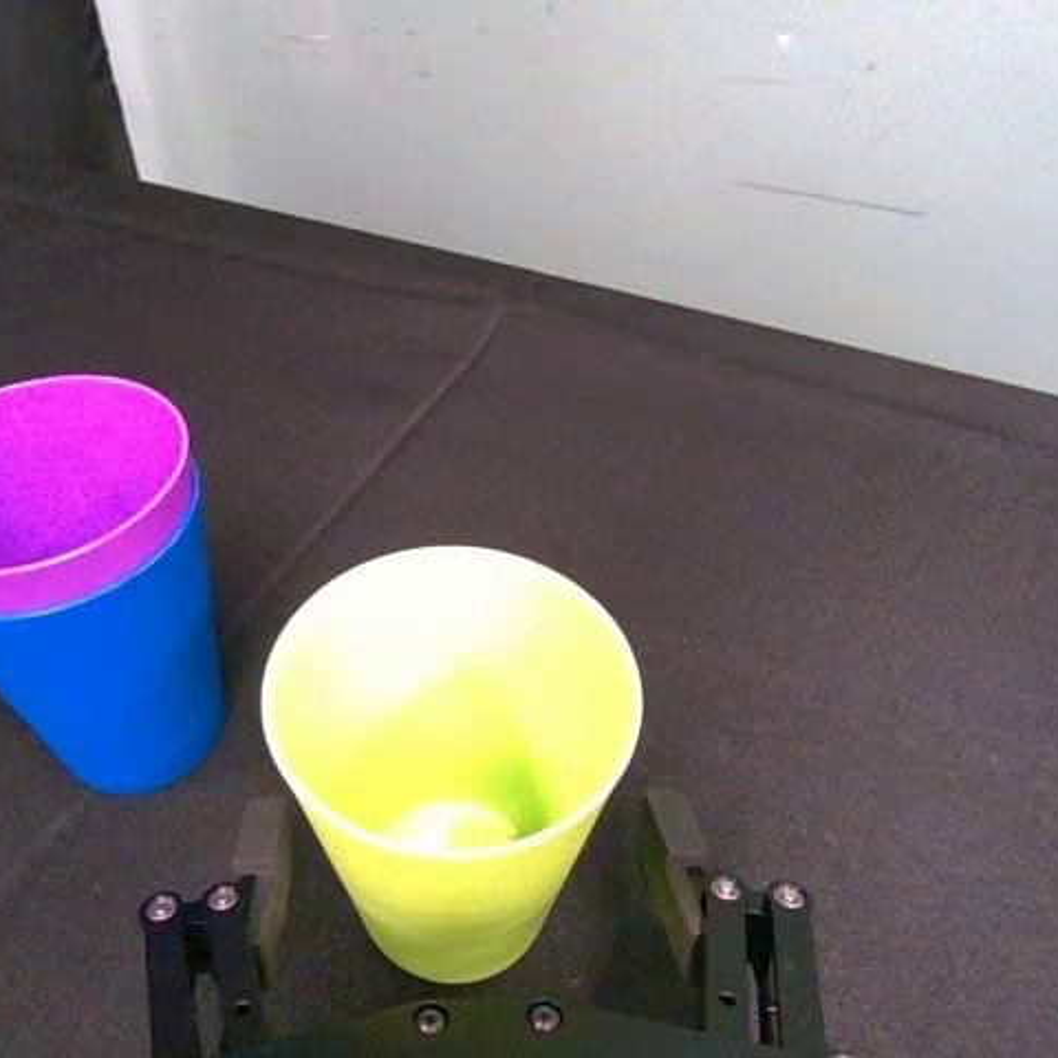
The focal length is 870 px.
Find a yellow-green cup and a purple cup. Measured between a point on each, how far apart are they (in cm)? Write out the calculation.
Yellow-green cup: at (452, 693), depth ≈ 19.2 cm
Purple cup: at (16, 505), depth ≈ 20.5 cm
Difference across the image ≈ 11.1 cm
Depth difference = 20.5 − 19.2 = 1.3 cm
Distance = √(difference across the image² + depth difference²) = √(11.1² + 1.3²) = 11.2 cm
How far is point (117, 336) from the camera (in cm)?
38.9
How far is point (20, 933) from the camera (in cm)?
20.0
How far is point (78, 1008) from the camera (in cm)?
18.8
